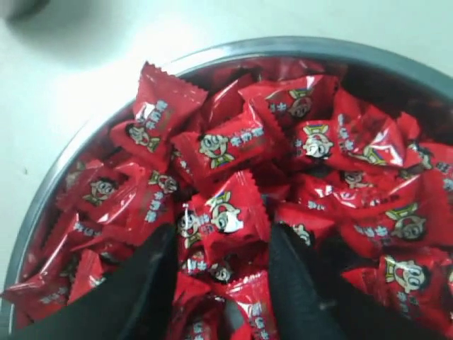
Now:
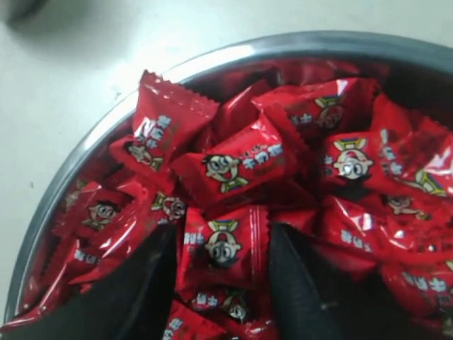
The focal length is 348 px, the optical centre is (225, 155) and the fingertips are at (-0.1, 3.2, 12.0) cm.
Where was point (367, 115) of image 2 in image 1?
[330, 106]
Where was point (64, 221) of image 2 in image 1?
[64, 198]
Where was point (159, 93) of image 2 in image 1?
[158, 82]
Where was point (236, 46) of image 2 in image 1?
[224, 46]
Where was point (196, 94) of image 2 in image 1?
[188, 83]
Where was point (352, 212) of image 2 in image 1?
[316, 185]
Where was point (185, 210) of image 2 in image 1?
[177, 186]
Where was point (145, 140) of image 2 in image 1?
[145, 122]
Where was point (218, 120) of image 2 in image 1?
[208, 107]
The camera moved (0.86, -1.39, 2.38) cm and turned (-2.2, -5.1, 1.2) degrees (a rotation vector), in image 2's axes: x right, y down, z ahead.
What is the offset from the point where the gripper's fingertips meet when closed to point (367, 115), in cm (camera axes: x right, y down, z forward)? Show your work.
Match in image 1: (330, 106)
Lens distortion: small
Without the rotation = (330, 106) rotated by (2.2, 5.1, -1.2) degrees = (364, 88)
Shift in y = 88 - 115 = -27 px
Pixels from centre = 88 - 155 = -67 px
Depth = (focal length · move down - pixels from centre · move ahead) / shift = (348 · (-1.39) - (-67) · 2.38) / (-27) = (-483.72 - (-159.46)) / (-27) = -324.26 / (-27) = 12.0 cm
Right of the camera = (x - centre x) · depth / focal length = (367 - 225) · 12.0 / 348 = 4.9 cm
Down from the camera = (y - centre y) · depth / focal length = (115 - 155) · 12.0 / 348 = -1.4 cm
From the fingertips = (right, down, depth) - fingertips = (4.9, -1.4, 12.0) - (-0.1, 3.2, 12.0) = (5.0, -4.6, 0.0) cm
Between the fingers? no
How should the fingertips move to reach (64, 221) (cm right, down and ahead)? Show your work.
Match in image 1: (64, 198)
Lens distortion: small
Without the rotation = (64, 198) rotated by (2.2, 5.1, -1.2) degrees = (102, 186)
Shift in x = 102 - 64 = 38 px
Pixels from centre = 102 - 225 = -123 px
Depth = (focal length · move right - pixels from centre · move ahead) / shift = (348 · 0.86 - (-123) · 2.38) / 38 = (299.28 - (-292.74)) / 38 = 592.02 / 38 = 15.6 cm
Right of the camera = (x - centre x) · depth / focal length = (64 - 225) · 15.6 / 348 = -7.2 cm
Down from the camera = (y - centre y) · depth / focal length = (221 - 155) · 15.6 / 348 = 3.0 cm
From the fingertips = (right, down, depth) - fingertips = (-7.2, 3.0, 15.6) - (-0.1, 3.2, 12.0) = (-7.1, -0.2, 3.6) cm
Between the fingers? no
